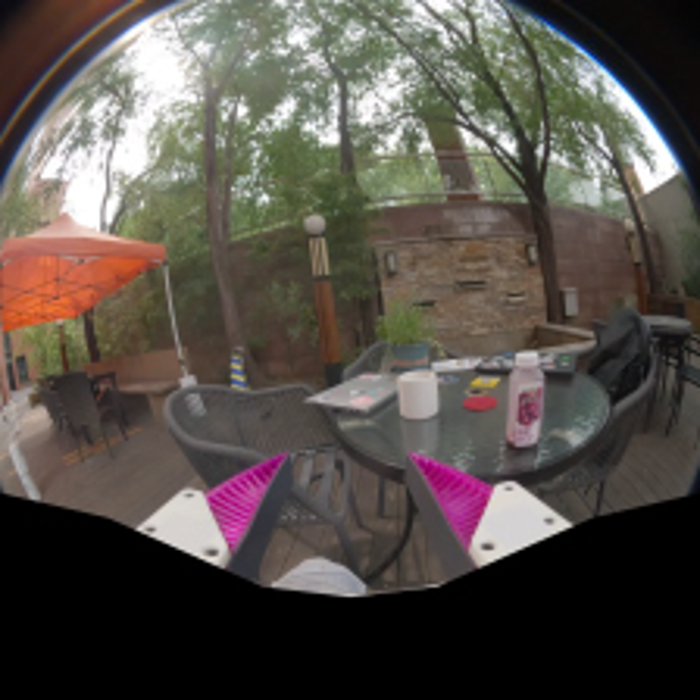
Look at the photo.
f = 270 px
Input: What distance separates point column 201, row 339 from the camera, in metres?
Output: 3.37 m
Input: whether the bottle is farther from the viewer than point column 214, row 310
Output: No
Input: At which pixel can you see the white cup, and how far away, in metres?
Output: column 420, row 395, 0.58 m
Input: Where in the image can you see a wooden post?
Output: column 329, row 301
